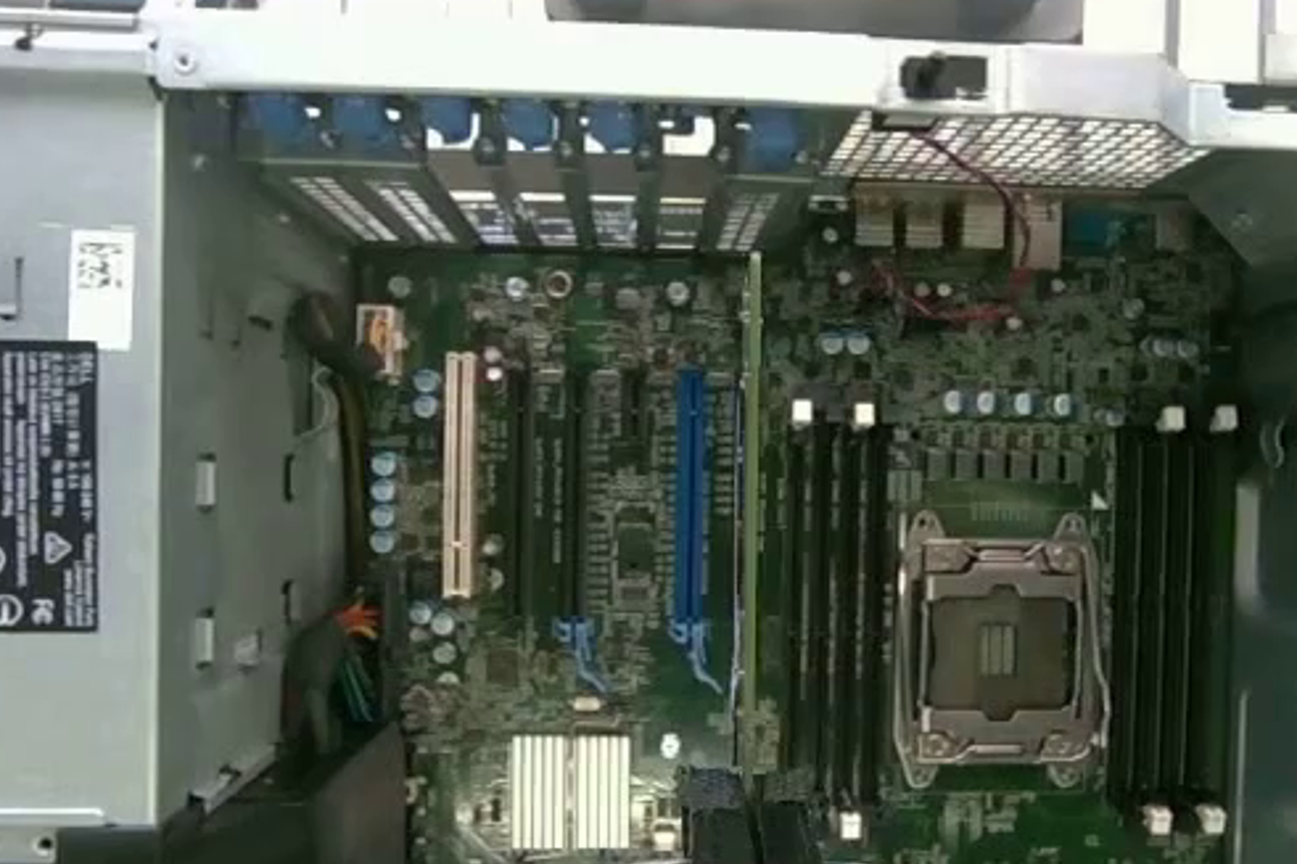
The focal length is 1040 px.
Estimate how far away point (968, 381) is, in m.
0.386
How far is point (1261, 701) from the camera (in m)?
0.378
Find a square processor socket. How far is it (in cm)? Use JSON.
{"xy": [999, 619], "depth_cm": 38.5}
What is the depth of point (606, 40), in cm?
22.7
